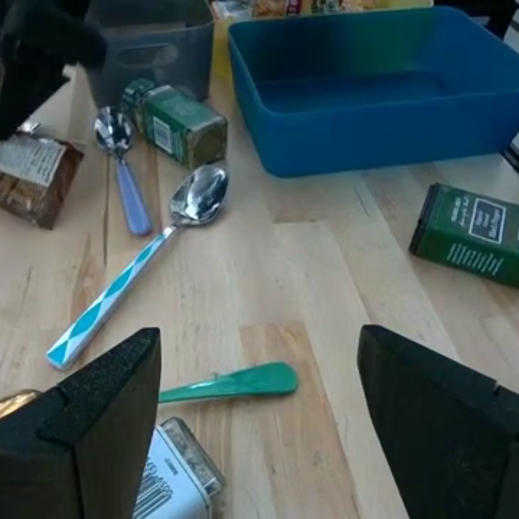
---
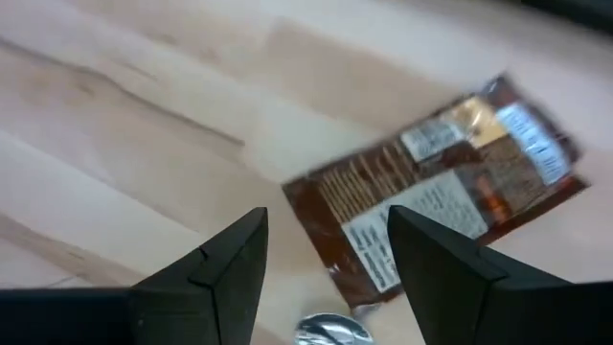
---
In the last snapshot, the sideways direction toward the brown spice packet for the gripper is right.
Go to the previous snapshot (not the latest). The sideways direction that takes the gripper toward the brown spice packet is left.
